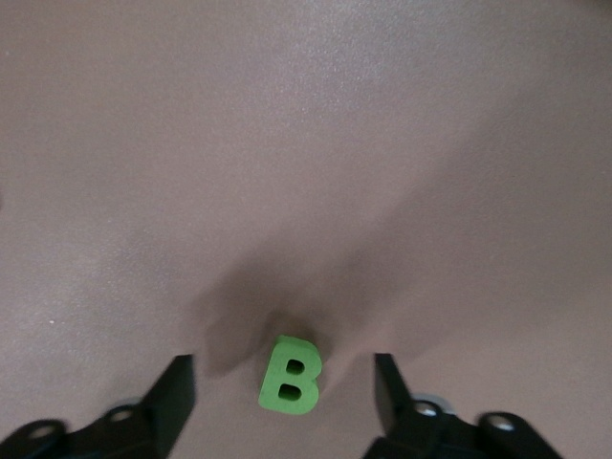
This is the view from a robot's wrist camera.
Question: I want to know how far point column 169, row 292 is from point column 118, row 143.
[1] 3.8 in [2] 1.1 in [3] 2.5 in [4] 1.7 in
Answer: 3

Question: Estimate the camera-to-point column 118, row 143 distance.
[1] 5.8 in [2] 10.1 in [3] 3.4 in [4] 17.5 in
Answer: 1

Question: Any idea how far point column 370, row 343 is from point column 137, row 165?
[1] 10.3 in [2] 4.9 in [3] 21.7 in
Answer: 2

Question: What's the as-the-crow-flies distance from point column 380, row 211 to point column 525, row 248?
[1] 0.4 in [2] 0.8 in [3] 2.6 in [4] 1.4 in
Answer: 3

